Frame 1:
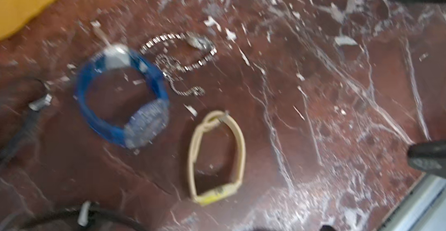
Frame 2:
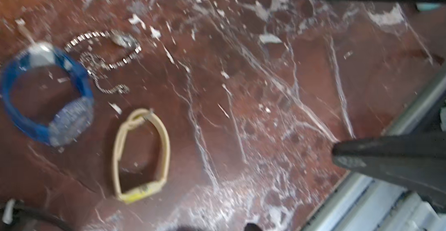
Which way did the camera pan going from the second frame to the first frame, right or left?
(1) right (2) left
2
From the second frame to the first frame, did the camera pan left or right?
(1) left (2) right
1
